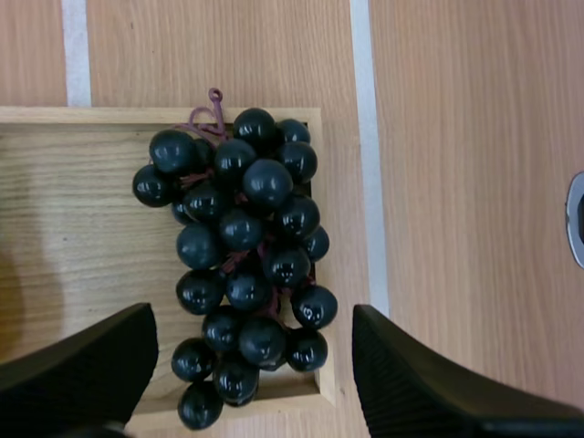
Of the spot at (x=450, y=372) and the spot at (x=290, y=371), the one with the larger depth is the spot at (x=290, y=371).
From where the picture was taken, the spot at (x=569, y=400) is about 239 millimetres away.
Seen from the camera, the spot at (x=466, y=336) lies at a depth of 228 millimetres.
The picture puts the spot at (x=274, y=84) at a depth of 212 millimetres.
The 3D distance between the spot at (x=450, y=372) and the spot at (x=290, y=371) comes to 145 millimetres.
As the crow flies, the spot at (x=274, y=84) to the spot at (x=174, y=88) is 58 millimetres.
